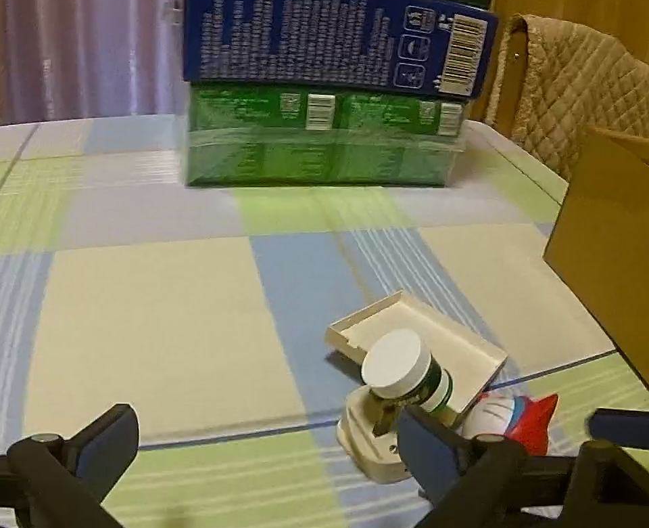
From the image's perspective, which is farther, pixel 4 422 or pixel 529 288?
pixel 529 288

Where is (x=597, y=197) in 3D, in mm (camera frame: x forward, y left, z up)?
(359, -219, 55)

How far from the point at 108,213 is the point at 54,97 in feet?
3.479

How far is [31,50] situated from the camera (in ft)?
3.553

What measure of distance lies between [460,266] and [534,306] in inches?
2.67

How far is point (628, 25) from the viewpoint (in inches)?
29.28

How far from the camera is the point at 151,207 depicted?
396 mm

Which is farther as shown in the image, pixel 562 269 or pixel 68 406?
pixel 562 269

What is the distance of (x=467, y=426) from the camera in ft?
0.748

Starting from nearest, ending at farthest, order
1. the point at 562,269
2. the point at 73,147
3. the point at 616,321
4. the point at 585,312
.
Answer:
the point at 616,321 < the point at 585,312 < the point at 562,269 < the point at 73,147

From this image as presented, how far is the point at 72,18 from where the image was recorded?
3.580 feet

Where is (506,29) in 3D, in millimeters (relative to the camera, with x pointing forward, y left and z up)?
(656, -274, 344)

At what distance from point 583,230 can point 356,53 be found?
9.35 inches

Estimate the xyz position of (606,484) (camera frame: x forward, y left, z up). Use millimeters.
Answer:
(80, -56, -41)

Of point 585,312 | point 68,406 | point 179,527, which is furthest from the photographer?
point 585,312

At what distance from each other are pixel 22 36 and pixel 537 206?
4.116ft

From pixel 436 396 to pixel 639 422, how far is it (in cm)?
10.1

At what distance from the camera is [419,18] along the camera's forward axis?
396mm

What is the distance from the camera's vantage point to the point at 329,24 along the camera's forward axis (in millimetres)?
379

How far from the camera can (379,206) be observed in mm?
458

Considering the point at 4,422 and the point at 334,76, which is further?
the point at 334,76

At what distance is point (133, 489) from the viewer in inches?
7.88

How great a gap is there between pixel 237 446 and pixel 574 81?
0.746 metres
